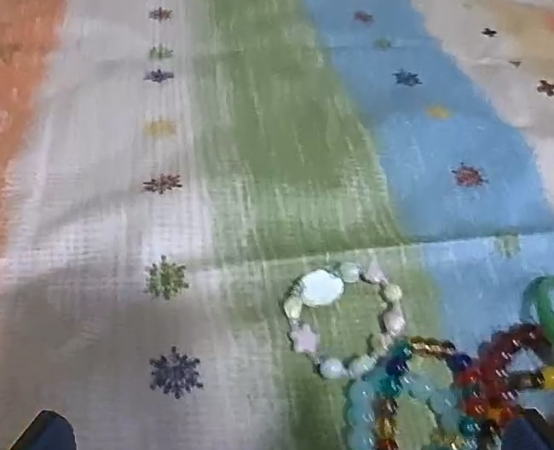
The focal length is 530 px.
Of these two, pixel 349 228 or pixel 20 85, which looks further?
pixel 20 85

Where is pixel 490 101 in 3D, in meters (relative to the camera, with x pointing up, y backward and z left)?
(0.102, -0.391, -0.171)

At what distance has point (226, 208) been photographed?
11.05 inches

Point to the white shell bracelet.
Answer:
(349, 325)

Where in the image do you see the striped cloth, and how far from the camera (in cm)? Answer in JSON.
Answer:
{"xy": [76, 238], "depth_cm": 25.6}

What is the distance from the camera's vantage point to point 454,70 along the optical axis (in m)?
0.421

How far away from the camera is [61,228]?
0.258m

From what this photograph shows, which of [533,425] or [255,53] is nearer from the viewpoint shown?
[533,425]

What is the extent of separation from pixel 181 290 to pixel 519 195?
8.78 inches

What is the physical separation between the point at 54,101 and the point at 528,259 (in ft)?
1.056

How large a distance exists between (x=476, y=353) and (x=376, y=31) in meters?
0.318

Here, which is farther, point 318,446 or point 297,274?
point 297,274

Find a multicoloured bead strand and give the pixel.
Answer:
(420, 404)

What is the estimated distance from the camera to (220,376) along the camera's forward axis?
0.218 meters

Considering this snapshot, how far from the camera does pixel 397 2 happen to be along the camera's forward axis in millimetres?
506

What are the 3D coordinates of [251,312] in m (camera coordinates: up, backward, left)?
(-0.040, -0.241, 0.012)

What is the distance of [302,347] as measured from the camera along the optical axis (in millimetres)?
232

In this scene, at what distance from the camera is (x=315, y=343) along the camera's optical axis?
0.235 metres

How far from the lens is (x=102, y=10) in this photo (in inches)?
16.78

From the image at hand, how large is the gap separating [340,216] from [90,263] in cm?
13.5
